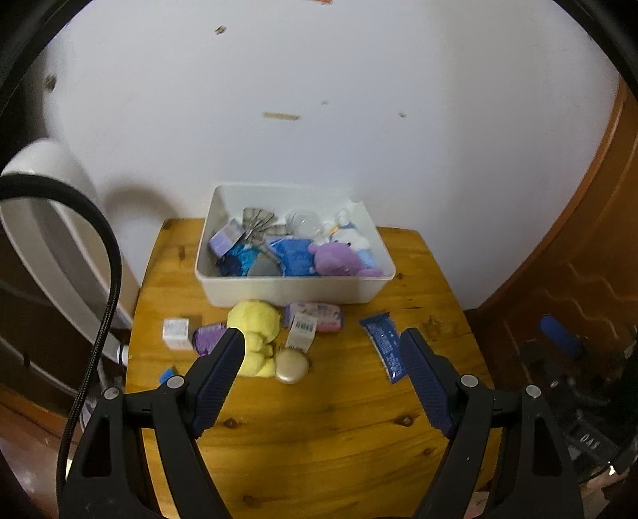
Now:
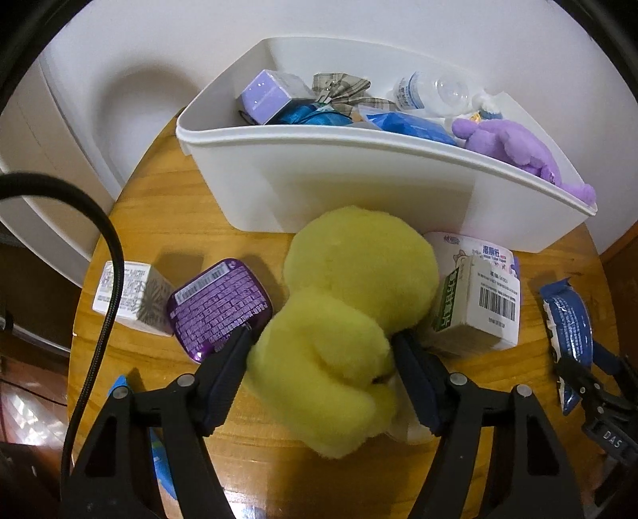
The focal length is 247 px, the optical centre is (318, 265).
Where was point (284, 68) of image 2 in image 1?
[227, 205]
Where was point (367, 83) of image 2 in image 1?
[272, 215]
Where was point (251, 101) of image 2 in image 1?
[214, 246]
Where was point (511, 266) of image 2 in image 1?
[335, 313]
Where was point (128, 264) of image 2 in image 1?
[177, 320]
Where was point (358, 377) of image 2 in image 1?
[261, 350]
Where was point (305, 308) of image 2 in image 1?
[243, 331]
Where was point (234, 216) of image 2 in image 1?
[214, 301]
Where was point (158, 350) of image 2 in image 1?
[185, 357]
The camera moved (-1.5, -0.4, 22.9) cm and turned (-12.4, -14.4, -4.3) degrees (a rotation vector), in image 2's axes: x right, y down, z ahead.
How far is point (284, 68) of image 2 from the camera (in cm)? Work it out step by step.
Same point in image 1: (227, 205)
Lens distortion: too large to triangulate
Estimated depth: about 20.9 cm
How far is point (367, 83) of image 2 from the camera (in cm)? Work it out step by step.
Same point in image 1: (272, 215)
Lens distortion: too large to triangulate
Estimated depth: about 20.7 cm
